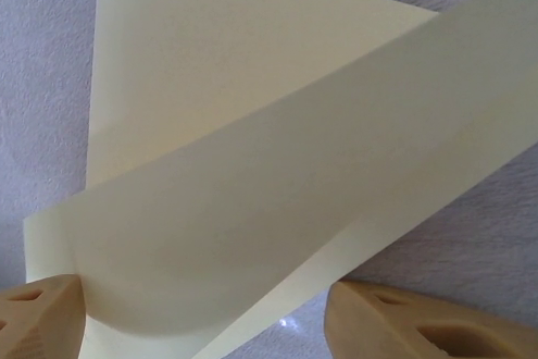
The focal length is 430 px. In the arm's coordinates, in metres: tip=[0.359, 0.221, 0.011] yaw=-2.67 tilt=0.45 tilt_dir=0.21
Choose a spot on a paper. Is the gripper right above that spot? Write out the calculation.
Paper: at (179, 243)
Spot straight below the gripper: (212, 294)
Gap right in the image ~ -0.008 m
Gap up in the image ~ 0.012 m
Image right, in the arm's axes = (cos(yaw), sin(yaw)) = (cos(-2.67), sin(-2.67)) = (-0.891, -0.454)
Image up, in the arm's axes = (-sin(yaw), cos(yaw)) = (0.454, -0.891)
Move = gap right * image right + gap up * image up = -0.008 * (-0.891, -0.454) + 0.012 * (0.454, -0.891) = (0.013, -0.007) m
Goal = tip + move = (0.359, 0.221) + (0.013, -0.007) = (0.372, 0.214) m
Length of the move = sqrt(0.013**2 + (-0.007)**2) = 0.015 m
Lined up (within 0.02 m)? 0.015 < 0.02, so yes
